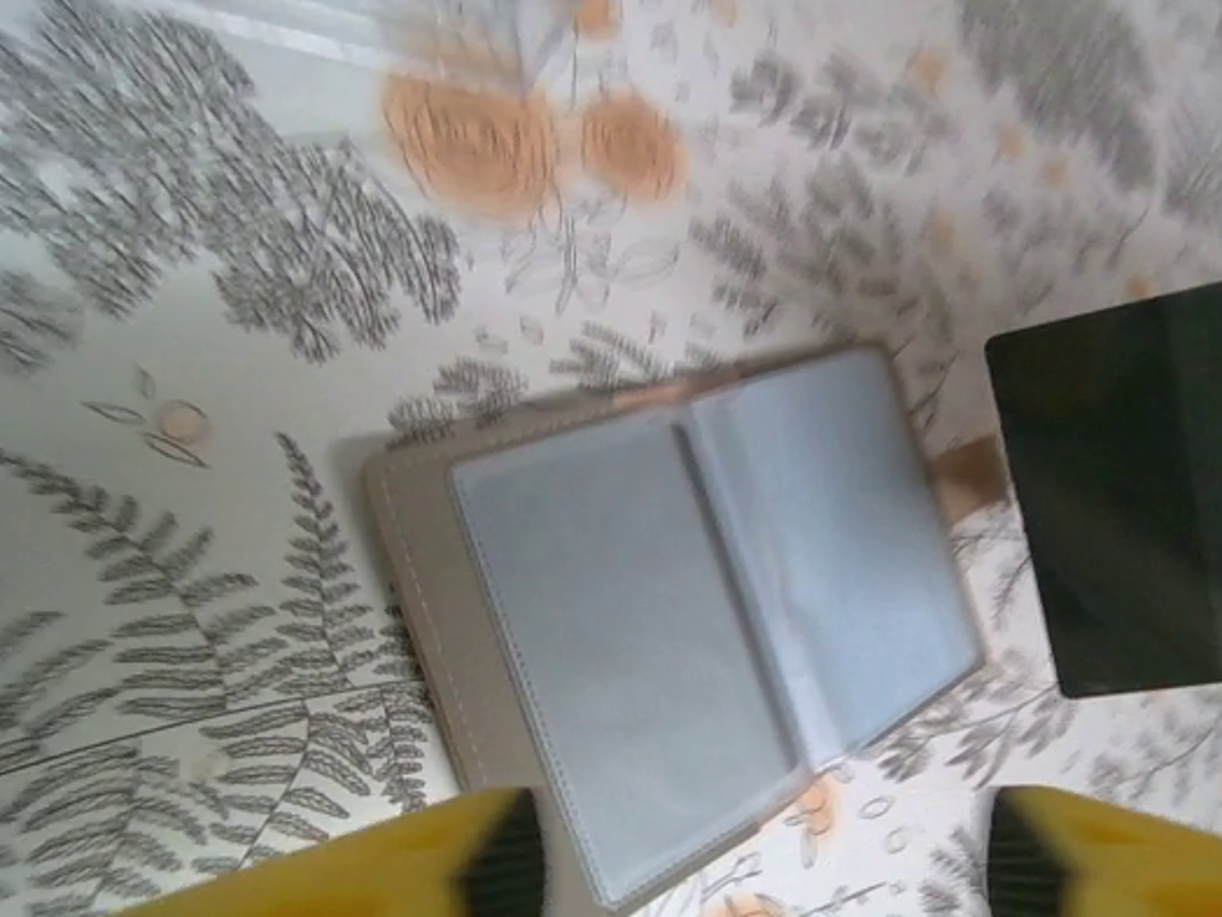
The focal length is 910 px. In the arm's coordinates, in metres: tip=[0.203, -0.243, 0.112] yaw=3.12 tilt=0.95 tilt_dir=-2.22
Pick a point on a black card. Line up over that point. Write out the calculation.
Black card: pixel (1146, 414)
Spot straight below the gripper: (423, 792)
Gap right in the picture ≈ 0.101 m
Gap up in the picture ≈ 0.069 m
Picture right, in the arm's axes = (cos(yaw), sin(yaw)) = (cos(3.12), sin(3.12)) = (-1.000, 0.022)
Picture up, in the arm's axes = (-sin(yaw), cos(yaw)) = (-0.022, -1.000)
Move = gap right × picture right + gap up × picture up = 0.101 × (-1.000, 0.022) + 0.069 × (-0.022, -1.000) = (-0.103, -0.067) m
New position = tip + move = (0.203, -0.243) + (-0.103, -0.067) = (0.100, -0.310) m
Length of the move = √((-0.103)² + (-0.067)²) = 0.123 m
Lined up before the move (within 0.02 m)? 0.123 ≥ 0.02, so no
